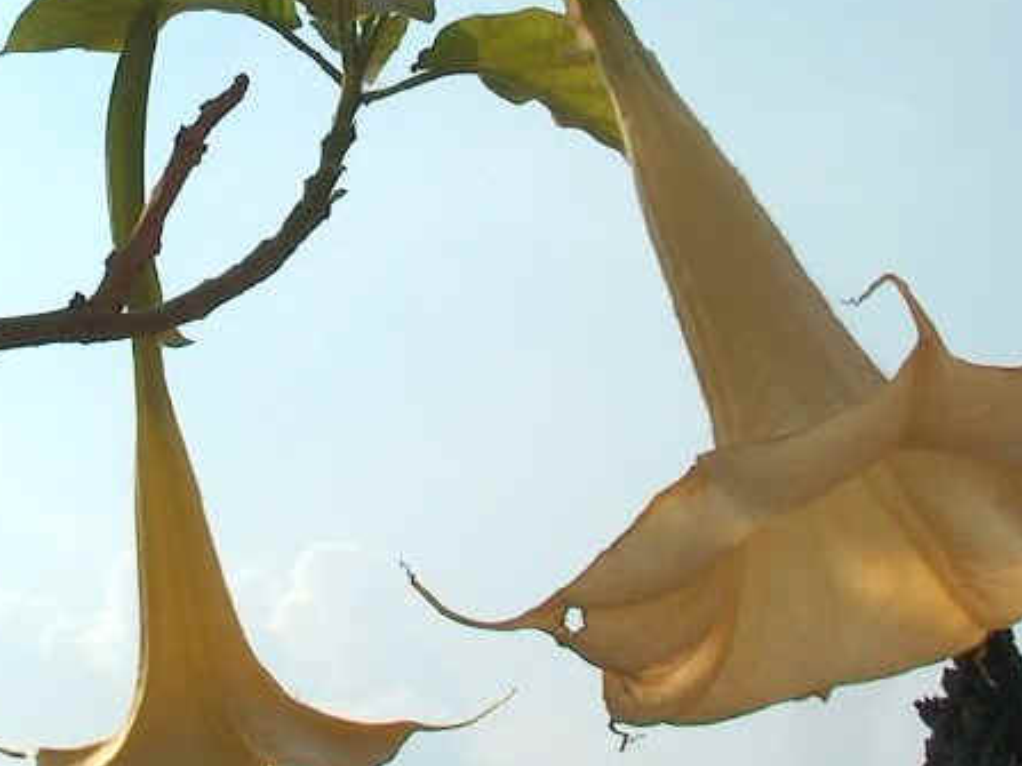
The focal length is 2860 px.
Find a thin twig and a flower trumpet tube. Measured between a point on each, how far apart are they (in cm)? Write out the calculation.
Thin twig: at (163, 200), depth ≈ 85.9 cm
Flower trumpet tube: at (821, 460), depth ≈ 59.7 cm
Difference in the image plane ≈ 18.5 cm
Depth difference = 85.9 - 59.7 = 26.2 cm
Distance = √(difference in the image plane² + depth difference²) = √(18.5² + 26.2²) = 32.1 cm
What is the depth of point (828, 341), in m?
0.660
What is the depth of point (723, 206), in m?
0.671
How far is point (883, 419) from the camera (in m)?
0.599
